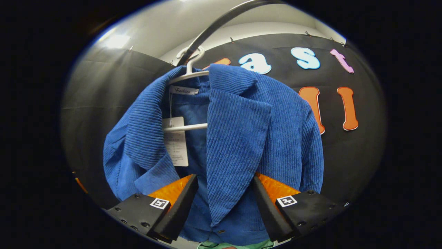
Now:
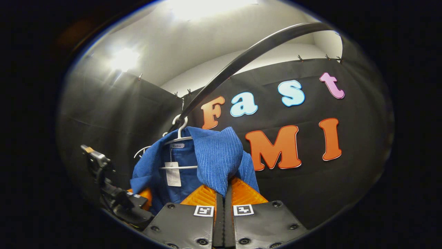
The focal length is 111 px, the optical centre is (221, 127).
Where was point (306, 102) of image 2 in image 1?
[322, 68]
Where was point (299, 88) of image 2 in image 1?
[313, 55]
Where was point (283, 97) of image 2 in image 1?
[298, 59]
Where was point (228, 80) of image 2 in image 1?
[232, 44]
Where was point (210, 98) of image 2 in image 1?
[212, 60]
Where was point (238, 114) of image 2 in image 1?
hidden
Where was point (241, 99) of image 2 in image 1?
[250, 59]
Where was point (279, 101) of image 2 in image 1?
[294, 63]
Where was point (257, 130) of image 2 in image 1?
hidden
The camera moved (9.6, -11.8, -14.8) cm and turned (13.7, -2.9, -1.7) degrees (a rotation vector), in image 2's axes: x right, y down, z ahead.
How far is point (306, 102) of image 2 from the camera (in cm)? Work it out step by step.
Same point in image 1: (322, 68)
Lens distortion: too large to triangulate
Depth ~ 58.6 cm
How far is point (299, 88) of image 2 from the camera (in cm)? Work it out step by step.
Same point in image 1: (313, 55)
Lens distortion: too large to triangulate
Depth ~ 62.8 cm
